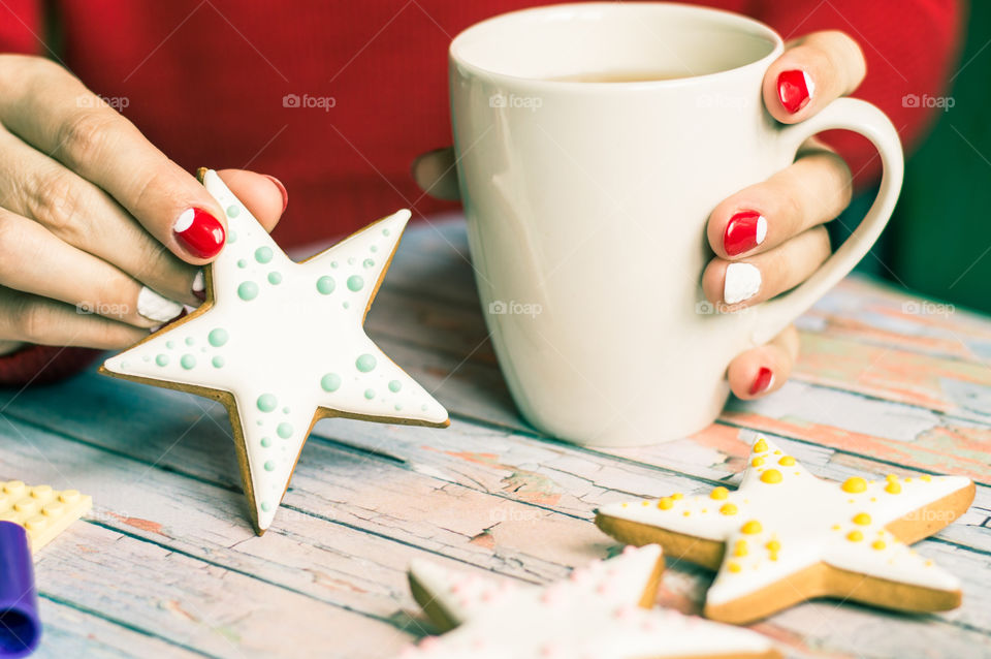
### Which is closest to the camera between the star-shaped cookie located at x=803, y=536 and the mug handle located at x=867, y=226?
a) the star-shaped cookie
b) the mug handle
a)

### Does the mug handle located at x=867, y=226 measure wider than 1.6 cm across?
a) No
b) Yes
b)

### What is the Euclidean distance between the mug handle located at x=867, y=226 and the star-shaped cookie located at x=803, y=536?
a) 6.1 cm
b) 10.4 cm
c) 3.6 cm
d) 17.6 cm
b)

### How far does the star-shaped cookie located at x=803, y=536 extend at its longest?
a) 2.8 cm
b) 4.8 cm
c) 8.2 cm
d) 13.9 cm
c)

